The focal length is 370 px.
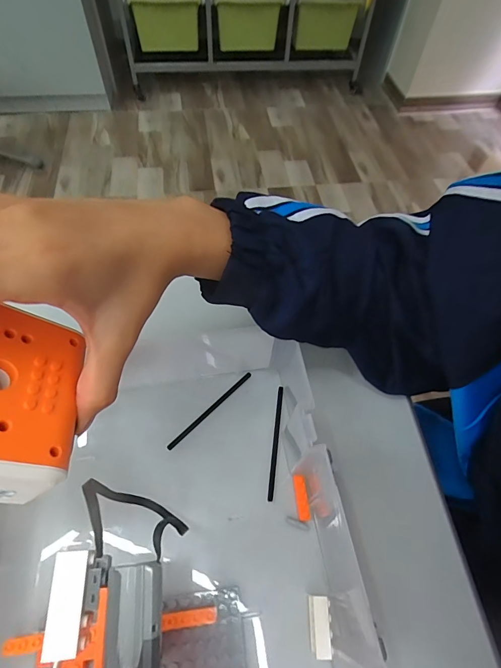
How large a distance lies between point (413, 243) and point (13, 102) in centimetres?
201.4

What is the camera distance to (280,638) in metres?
0.238

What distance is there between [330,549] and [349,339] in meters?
0.155

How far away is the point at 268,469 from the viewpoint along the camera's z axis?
0.303 m

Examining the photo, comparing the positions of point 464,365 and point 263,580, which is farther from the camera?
point 464,365

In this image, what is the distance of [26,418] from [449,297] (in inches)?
11.45

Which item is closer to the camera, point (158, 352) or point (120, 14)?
point (158, 352)

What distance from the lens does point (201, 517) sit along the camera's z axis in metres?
0.278

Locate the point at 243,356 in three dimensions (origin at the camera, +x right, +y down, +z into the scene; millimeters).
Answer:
(-7, 21, 341)

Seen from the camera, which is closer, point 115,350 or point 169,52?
point 115,350

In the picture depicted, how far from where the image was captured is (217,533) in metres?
0.274

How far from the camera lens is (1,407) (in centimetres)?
17.0

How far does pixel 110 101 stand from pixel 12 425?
1.897 metres

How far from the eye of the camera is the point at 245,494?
29.1 cm

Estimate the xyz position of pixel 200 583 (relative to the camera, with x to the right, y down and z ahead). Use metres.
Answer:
(-0.034, 0.171, 0.254)

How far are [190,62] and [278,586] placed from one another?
7.105 ft

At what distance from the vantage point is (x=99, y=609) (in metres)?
0.167

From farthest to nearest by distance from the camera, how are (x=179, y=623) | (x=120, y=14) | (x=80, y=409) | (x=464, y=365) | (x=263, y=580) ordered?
1. (x=120, y=14)
2. (x=464, y=365)
3. (x=263, y=580)
4. (x=179, y=623)
5. (x=80, y=409)

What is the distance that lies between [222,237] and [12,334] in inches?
5.05

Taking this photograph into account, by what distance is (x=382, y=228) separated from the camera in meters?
0.330

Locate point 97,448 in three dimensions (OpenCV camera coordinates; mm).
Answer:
(-123, 91, 296)

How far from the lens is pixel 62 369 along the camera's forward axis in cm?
20.0

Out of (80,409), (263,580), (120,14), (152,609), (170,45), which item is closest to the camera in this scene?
(152,609)
